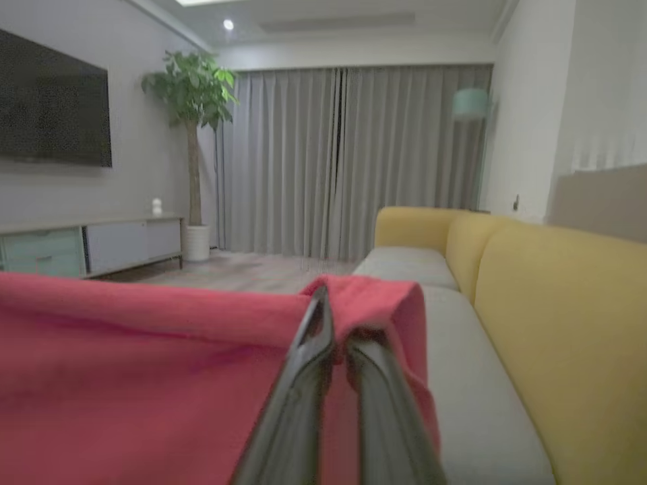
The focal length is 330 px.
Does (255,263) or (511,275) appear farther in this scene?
(255,263)

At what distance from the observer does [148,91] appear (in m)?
3.130

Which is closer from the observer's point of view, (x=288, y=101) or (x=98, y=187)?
(x=98, y=187)

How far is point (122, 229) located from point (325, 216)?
206.5cm

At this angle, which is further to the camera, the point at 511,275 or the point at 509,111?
the point at 509,111

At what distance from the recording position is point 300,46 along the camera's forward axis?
373.8 centimetres

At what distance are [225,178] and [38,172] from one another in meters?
2.042

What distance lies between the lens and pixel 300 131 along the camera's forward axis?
3.860 m

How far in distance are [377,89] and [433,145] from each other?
2.755ft

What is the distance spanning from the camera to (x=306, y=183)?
153.57 inches

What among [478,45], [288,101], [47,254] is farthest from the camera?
[288,101]

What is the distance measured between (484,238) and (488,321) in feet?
1.607

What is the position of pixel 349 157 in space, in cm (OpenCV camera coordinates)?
(29.2, -93.4, 374.9)

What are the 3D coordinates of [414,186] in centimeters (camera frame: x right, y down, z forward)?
(98.8, -60.6, 359.3)

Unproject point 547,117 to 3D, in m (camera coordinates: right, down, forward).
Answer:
(1.142, -0.639, 1.666)

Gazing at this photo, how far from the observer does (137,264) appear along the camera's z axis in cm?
259.7

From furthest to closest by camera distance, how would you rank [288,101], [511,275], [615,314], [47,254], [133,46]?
[288,101]
[133,46]
[47,254]
[511,275]
[615,314]

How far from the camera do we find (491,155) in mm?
2953

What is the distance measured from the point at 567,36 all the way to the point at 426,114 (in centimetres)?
201.3

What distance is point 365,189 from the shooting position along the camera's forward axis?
12.241ft

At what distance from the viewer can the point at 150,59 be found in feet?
10.270

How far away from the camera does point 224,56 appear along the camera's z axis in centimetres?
398.7

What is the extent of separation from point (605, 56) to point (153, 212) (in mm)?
3283
